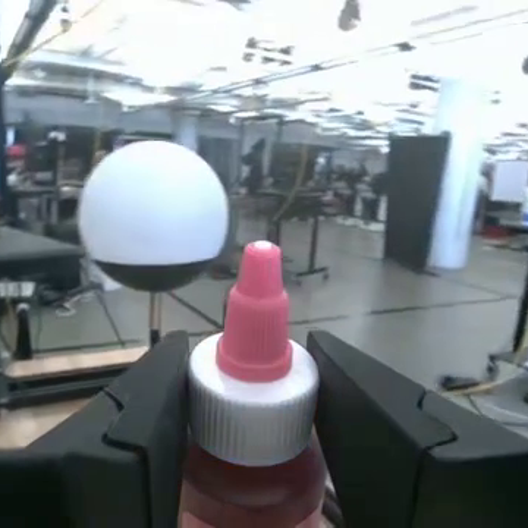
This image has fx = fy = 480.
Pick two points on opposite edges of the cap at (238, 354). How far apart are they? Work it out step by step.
Real span ~ 2.4 cm
Opposite edges: (191, 354), (307, 354)
Span in pixels = 307 - 191 = 116 px
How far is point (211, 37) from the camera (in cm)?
488.7
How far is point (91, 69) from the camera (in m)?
4.530
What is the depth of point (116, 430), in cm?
6.3
